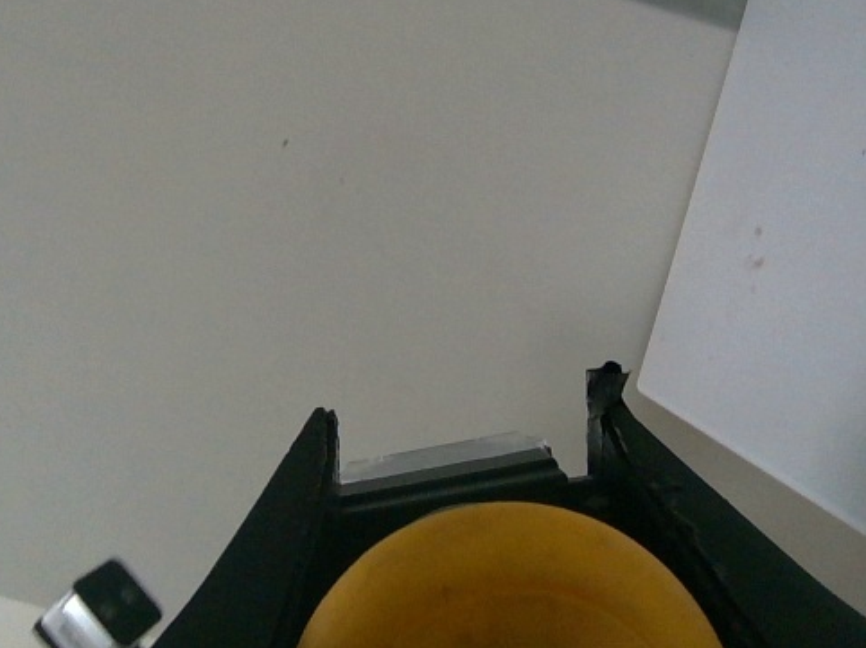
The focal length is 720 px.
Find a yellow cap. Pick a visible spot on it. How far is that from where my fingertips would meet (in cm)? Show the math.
Where the fingertips would meet: at (434, 419), depth ≈ 10.0 cm
Yellow cap: at (505, 593), depth ≈ 6.2 cm
Forward = object depth − fingertip depth = 6.2 − 10.0 = -3.8 cm
Right of the fingertips ≈ 0.3 cm
Down from the fingertips ≈ 0.7 cm
Straight-line distance = √(forward² + right² + down²) = √((-3.8)² + 0.3² + 0.7²) = 3.9 cm
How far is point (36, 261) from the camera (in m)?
0.69
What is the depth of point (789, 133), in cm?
58.1
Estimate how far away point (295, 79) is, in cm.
69.3
